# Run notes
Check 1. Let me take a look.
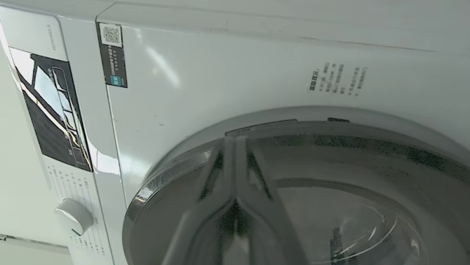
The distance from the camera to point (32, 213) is 152.6 centimetres.
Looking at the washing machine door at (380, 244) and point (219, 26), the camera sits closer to point (219, 26).
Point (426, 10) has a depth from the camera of 41.6 centimetres.
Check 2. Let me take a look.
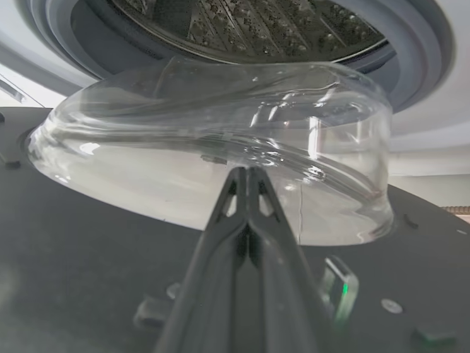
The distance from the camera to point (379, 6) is 16.0 centimetres.
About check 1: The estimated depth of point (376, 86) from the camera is 31.7 centimetres.
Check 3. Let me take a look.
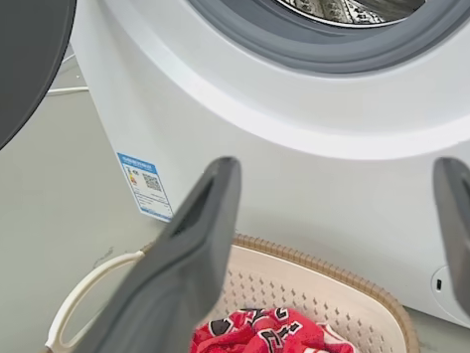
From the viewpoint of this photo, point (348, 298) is 47.3 centimetres away.
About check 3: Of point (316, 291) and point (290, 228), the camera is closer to point (316, 291).
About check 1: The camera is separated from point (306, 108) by 34.2 centimetres.
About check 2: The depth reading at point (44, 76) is 35.1 centimetres.
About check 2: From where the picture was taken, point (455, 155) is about 36.1 centimetres away.
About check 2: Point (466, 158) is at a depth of 36.3 centimetres.
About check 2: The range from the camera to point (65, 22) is 22.6 centimetres.
